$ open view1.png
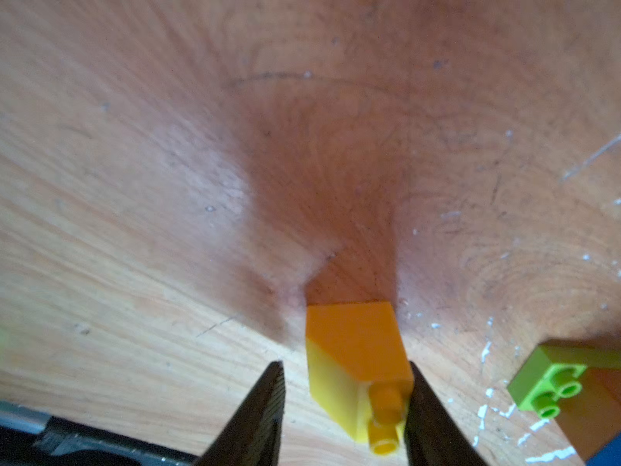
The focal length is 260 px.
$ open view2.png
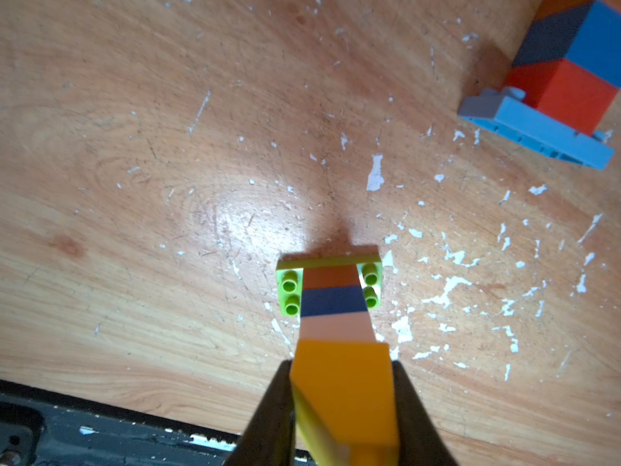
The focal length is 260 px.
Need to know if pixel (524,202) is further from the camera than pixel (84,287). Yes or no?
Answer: No
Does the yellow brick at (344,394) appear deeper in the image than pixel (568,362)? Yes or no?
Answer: No
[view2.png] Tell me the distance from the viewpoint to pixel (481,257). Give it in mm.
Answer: Approx. 163 millimeters
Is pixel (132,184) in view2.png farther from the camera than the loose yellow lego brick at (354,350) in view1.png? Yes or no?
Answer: Yes
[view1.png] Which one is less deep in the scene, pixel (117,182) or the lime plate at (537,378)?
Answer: Pixel (117,182)
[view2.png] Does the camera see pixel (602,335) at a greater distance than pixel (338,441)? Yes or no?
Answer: Yes
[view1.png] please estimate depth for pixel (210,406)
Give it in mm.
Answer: Approx. 128 millimeters
